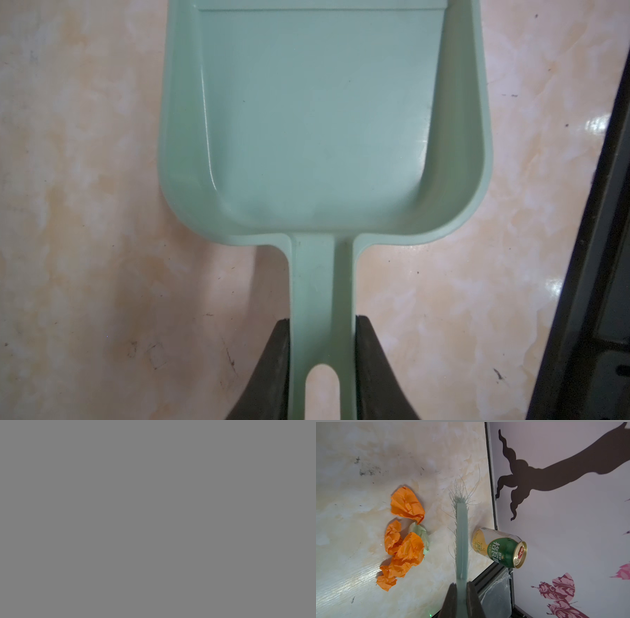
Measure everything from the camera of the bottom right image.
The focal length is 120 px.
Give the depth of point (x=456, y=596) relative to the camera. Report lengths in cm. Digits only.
7.7
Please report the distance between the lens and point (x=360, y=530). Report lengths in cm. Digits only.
16.1
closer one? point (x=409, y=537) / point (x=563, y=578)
point (x=409, y=537)
